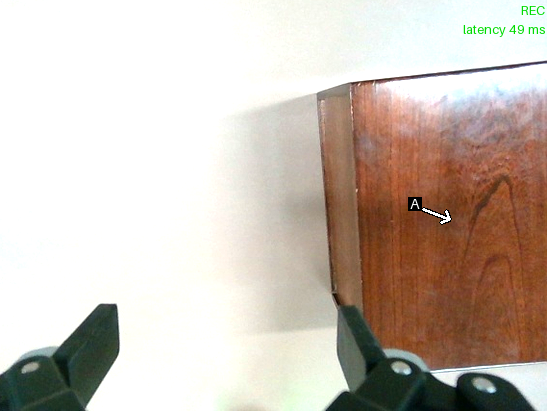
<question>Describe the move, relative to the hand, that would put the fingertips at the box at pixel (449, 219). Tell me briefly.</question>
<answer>The box at pixel (449, 219) is 226 millimeters right, 2 millimeters up and 242 millimeters forward.</answer>
